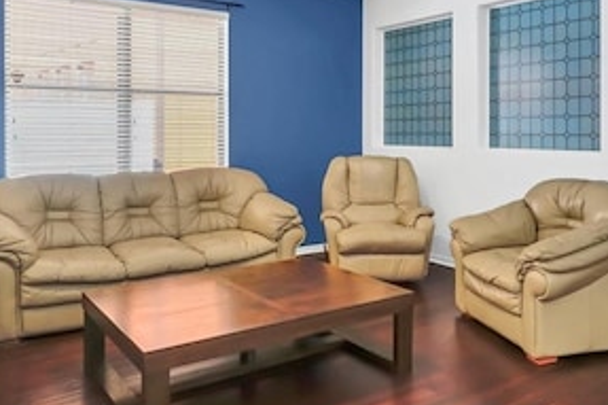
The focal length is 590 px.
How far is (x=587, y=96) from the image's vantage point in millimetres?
4337

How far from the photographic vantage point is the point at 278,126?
19.3 feet

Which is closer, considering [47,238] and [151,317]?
[151,317]

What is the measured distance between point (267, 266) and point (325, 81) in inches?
113

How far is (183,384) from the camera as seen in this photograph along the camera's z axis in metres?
3.14

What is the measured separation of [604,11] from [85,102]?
4.13 m

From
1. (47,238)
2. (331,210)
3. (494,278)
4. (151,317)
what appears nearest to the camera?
(151,317)

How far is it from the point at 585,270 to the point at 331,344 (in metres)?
1.52

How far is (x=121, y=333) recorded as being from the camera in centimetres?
271

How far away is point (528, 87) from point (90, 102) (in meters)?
3.69

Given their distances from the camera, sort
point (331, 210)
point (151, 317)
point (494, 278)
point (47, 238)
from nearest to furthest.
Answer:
point (151, 317) < point (494, 278) < point (47, 238) < point (331, 210)

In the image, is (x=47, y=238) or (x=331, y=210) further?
(x=331, y=210)

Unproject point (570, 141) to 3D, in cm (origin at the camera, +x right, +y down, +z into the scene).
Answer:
(212, -49, 448)

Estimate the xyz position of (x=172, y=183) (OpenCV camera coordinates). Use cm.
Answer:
(-106, -18, 498)

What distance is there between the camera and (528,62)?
477cm

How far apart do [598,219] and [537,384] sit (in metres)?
1.13

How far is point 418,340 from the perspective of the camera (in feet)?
12.1

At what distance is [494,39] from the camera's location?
505cm

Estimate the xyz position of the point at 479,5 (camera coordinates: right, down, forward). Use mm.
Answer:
(1564, -1750, 4935)

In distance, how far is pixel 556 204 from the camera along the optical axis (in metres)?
3.98

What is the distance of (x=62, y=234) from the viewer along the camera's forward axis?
441 cm

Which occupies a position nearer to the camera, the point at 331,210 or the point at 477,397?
the point at 477,397

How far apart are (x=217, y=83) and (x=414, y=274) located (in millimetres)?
2519
